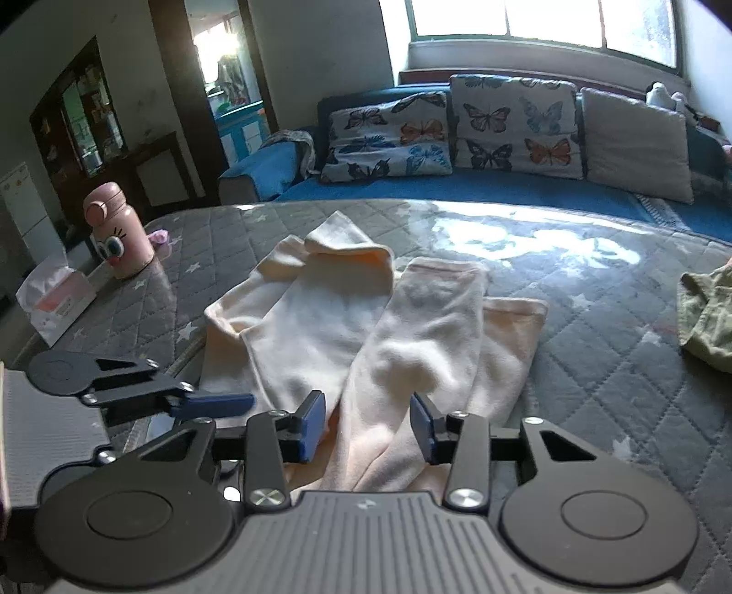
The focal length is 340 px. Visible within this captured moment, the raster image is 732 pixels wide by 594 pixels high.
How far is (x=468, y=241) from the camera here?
370 millimetres

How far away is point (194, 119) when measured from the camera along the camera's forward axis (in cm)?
206.8

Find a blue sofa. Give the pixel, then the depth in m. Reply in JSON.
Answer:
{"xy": [458, 192], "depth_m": 1.238}

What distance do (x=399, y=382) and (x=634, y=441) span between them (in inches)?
7.10

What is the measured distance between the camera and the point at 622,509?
0.043 metres

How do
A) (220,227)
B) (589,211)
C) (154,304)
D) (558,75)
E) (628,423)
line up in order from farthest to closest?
(558,75)
(589,211)
(220,227)
(154,304)
(628,423)

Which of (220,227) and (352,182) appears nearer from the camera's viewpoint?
(220,227)

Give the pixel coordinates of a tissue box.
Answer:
[55,302]

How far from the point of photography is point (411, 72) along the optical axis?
5.238ft

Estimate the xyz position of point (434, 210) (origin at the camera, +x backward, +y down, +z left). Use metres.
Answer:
(-0.435, -0.145, -0.092)

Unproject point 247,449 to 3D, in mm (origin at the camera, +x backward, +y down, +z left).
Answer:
(-75, 32, 29)

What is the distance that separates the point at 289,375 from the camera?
0.257 m

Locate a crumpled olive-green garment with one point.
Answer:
[707, 325]

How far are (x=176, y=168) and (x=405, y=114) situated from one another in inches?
77.77

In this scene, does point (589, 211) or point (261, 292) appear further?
point (589, 211)

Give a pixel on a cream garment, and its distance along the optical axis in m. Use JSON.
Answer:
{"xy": [348, 329], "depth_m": 0.292}

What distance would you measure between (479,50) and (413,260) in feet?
7.526

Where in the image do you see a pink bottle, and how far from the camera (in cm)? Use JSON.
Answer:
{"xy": [121, 229], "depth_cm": 41.3}

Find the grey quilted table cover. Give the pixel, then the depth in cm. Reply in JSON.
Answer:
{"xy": [595, 357], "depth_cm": 22.8}

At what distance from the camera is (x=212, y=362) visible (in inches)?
11.11

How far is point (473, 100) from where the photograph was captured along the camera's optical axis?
4.222ft

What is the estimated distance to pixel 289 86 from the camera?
1.674 meters

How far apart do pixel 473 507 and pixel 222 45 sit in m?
4.463
